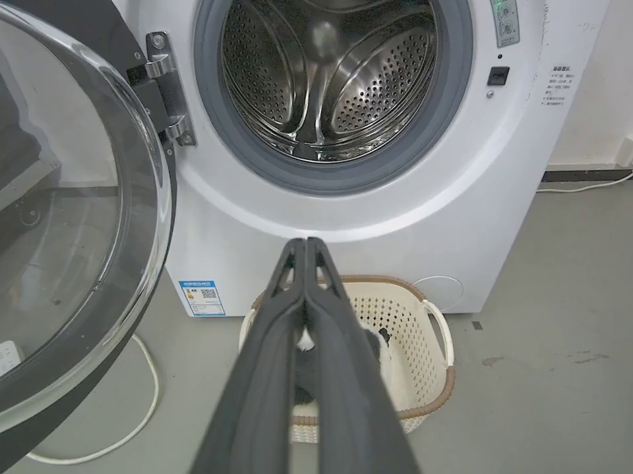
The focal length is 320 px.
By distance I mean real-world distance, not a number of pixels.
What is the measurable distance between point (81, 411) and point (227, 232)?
432 mm

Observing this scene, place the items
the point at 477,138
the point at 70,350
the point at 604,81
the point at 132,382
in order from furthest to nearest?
1. the point at 604,81
2. the point at 132,382
3. the point at 477,138
4. the point at 70,350

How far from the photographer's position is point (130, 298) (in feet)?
0.970

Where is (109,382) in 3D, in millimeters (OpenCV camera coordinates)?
(-397, 281, 607)

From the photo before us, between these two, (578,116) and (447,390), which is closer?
(447,390)

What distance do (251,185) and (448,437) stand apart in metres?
0.508

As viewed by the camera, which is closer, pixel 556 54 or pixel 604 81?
pixel 556 54

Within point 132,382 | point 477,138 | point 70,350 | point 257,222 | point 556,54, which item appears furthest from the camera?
point 132,382

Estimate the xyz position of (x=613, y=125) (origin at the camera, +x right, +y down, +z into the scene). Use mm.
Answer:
(904, -340, 936)

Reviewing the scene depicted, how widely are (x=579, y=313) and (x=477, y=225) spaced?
0.401 m

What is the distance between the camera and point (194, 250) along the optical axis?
0.555 metres

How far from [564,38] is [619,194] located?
3.154ft

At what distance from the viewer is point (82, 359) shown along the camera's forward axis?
10.07 inches

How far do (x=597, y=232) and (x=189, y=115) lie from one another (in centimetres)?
106.1

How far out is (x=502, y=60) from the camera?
0.373 m

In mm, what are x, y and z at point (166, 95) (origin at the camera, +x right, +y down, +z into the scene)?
(-190, -180, 396)

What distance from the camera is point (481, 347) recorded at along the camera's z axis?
633 mm

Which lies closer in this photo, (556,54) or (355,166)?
(556,54)

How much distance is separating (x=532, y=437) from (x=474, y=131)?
49.0 centimetres

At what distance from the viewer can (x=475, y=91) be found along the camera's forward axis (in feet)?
1.305

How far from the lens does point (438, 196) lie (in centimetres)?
49.1

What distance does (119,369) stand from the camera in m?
0.626

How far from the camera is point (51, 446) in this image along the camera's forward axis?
52.6cm
